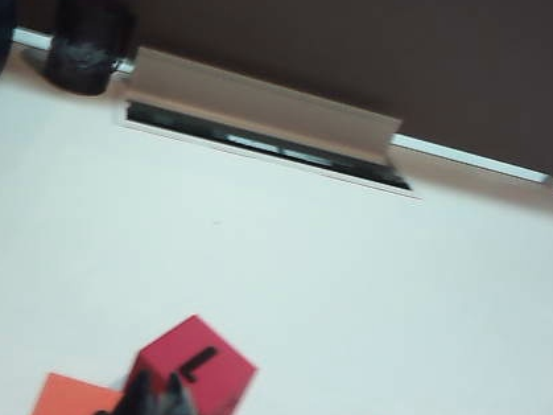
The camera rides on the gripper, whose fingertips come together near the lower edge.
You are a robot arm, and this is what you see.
Before approaching the orange block seen at <73, 409>, the arm must first move 5.8 cm left and 16.2 cm down.
From the lens, the orange block seen at <73, 409> is about 28.3 cm away.
